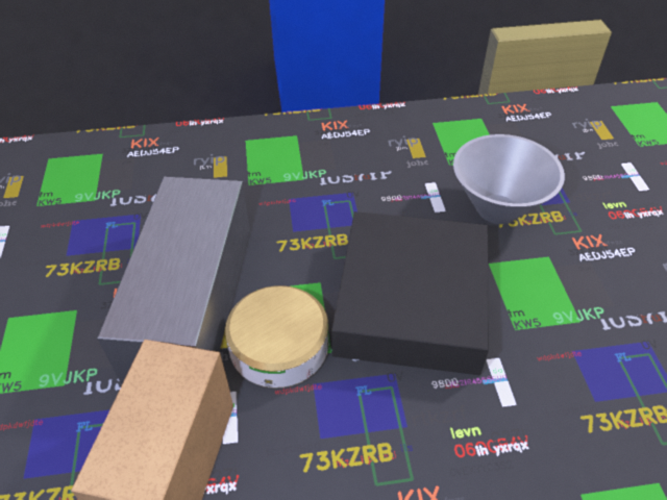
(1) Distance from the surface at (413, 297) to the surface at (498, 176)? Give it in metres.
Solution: 0.20
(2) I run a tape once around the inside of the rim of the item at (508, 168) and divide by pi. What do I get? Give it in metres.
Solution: 0.10
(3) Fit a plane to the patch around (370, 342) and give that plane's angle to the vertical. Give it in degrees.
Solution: 0
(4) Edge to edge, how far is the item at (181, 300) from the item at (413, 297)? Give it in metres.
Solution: 0.10
